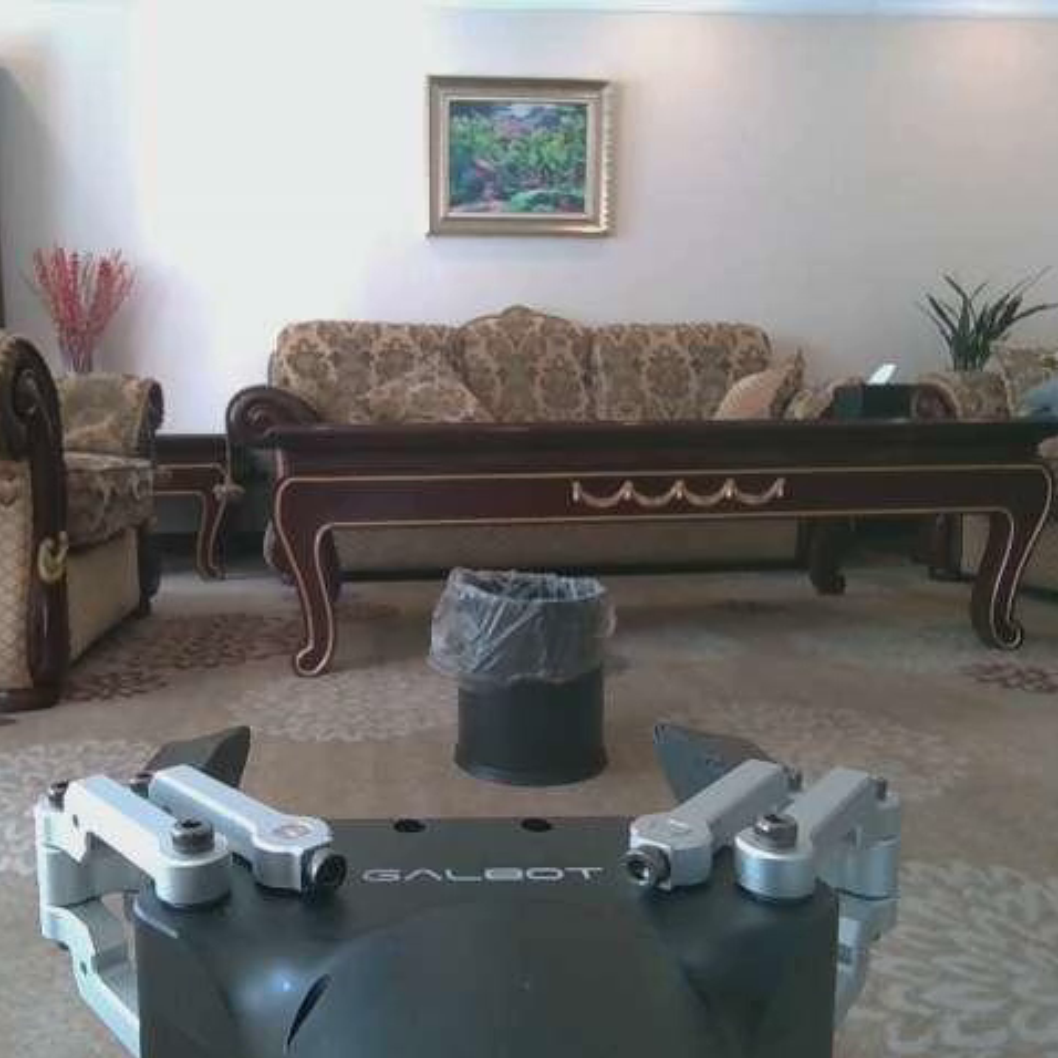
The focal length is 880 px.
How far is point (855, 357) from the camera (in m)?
3.922
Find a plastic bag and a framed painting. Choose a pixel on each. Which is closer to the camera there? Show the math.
Plastic bag: at (505, 629), depth ≈ 118.7 cm
Framed painting: at (521, 144), depth ≈ 371.6 cm
Depths: 118.7 < 371.6
Closer: plastic bag
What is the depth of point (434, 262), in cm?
376.3
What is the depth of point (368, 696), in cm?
164.6
